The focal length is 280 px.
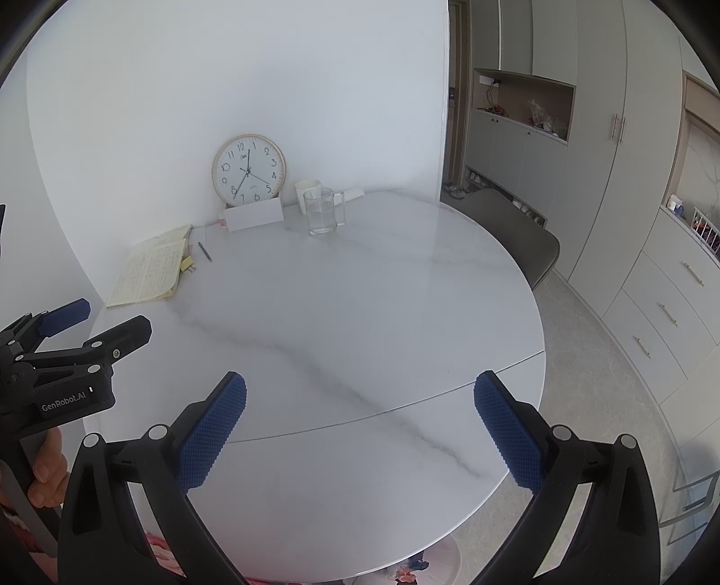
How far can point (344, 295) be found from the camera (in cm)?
59.9

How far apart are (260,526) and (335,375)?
11.24 inches

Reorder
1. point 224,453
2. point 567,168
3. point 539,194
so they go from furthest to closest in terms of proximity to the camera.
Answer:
point 539,194 > point 567,168 > point 224,453

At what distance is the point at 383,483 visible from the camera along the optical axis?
0.325 meters

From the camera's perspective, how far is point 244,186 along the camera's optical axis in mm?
802

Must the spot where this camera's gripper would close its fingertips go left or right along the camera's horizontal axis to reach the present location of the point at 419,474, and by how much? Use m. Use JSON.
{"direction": "right", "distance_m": 0.085}

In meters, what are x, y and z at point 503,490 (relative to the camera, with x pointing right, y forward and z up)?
(0.593, 0.815, -0.794)

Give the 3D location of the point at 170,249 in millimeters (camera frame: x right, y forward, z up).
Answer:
(-580, 701, 147)

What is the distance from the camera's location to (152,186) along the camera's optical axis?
70.9 centimetres

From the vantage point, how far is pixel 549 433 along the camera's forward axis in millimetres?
65

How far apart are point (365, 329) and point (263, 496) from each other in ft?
1.154

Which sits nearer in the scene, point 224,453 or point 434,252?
point 224,453

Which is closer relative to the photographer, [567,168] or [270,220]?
[270,220]

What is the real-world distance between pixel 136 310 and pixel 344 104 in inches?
35.06

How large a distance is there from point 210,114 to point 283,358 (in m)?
0.769

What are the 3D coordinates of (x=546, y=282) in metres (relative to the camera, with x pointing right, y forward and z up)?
(1.361, 1.682, 0.106)

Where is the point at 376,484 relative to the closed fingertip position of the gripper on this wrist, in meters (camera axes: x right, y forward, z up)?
(0.024, 0.196, -0.228)

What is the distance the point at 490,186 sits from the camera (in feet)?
7.566

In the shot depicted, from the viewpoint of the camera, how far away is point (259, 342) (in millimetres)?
514

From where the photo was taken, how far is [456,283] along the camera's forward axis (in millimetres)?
615

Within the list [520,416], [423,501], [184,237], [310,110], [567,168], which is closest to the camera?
[520,416]

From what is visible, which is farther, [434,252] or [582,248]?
[582,248]

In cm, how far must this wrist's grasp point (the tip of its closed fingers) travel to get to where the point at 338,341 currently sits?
38.7

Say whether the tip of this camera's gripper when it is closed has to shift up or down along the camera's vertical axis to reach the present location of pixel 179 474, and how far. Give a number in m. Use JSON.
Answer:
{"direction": "down", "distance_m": 0.017}

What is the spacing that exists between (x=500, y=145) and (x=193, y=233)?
7.846ft

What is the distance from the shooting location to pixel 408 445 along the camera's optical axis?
366 mm

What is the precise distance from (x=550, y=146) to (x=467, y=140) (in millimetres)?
1079
